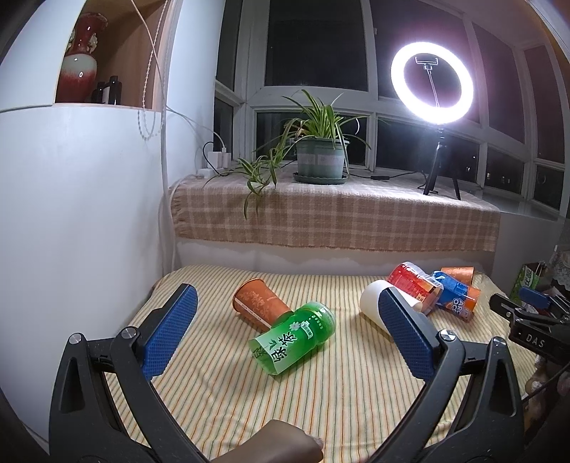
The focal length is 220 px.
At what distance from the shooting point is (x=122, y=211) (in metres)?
0.344

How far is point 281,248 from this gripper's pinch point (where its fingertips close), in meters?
0.376

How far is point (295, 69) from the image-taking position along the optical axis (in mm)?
991

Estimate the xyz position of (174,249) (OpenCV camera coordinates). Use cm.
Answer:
(-29.0, 6.1, 52.0)

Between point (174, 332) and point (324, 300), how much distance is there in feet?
1.178

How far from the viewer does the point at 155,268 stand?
460mm

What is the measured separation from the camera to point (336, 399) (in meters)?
0.202

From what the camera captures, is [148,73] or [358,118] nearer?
[148,73]

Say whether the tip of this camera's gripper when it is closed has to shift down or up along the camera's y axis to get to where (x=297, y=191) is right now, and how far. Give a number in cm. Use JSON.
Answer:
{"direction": "up", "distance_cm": 10.7}

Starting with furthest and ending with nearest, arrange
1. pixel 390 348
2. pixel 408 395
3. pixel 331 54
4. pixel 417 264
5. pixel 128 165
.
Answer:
pixel 331 54
pixel 417 264
pixel 128 165
pixel 390 348
pixel 408 395

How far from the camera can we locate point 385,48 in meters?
0.869

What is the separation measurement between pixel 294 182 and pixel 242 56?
0.945m

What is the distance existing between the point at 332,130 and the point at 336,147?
0.153 ft

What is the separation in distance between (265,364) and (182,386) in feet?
0.388

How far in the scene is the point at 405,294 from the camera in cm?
31.5

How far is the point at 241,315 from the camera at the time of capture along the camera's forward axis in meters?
0.360

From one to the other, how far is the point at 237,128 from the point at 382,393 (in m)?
1.199

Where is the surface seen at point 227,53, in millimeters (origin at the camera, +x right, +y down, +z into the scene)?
(-305, -905, 862)

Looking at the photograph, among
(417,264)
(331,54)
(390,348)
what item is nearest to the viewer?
(390,348)

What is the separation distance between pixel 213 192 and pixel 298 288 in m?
0.281

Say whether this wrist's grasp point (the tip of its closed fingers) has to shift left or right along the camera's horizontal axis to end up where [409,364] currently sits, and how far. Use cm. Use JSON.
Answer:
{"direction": "right", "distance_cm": 5.1}

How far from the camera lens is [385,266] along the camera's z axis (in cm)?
49.5

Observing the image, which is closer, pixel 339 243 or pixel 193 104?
pixel 339 243

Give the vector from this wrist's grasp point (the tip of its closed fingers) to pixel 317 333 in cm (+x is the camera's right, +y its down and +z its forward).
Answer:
(4.3, 10.9, 13.5)

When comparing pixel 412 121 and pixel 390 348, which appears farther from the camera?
pixel 412 121

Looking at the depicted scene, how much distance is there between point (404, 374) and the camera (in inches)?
8.79

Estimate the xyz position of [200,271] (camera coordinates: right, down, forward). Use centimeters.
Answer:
(-20.6, 10.9, 49.2)
